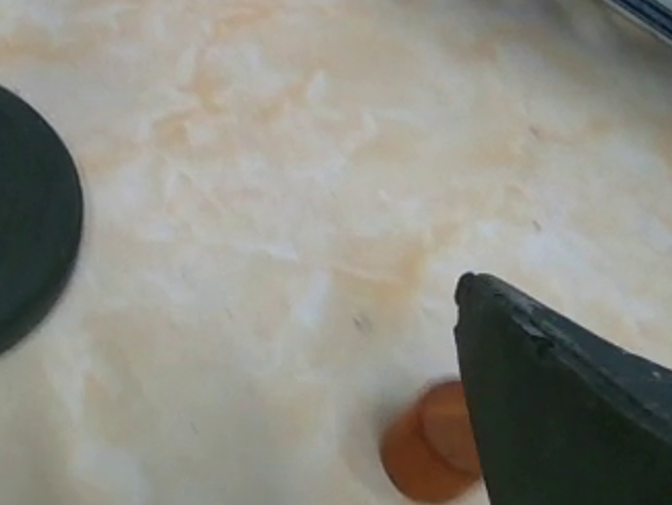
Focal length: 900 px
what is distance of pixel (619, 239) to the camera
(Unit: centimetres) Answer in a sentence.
Pixel (619, 239) sits 36.0 centimetres from the camera.
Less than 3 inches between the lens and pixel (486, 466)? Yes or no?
no
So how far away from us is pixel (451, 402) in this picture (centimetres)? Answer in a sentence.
Pixel (451, 402) is at a depth of 26.2 centimetres.
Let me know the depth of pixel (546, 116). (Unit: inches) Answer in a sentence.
The z-distance from the camera to pixel (546, 116) is 15.2 inches.
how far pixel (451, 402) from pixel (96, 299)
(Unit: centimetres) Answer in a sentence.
The segment joining pixel (451, 402) and pixel (96, 299) has a length of 11.1 centimetres.
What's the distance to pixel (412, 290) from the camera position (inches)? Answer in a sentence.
The distance between the lens and pixel (412, 290) is 12.5 inches.
